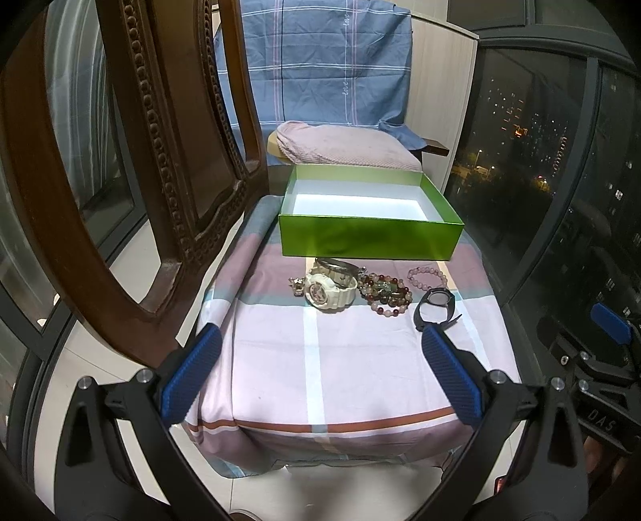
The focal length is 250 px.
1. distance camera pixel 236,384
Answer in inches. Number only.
8.8
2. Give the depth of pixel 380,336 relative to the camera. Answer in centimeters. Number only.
27.6
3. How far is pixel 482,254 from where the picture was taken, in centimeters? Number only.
104.9
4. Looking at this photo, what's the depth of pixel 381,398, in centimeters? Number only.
22.2
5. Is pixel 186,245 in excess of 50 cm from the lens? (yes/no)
No.
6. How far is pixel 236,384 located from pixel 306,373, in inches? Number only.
3.0
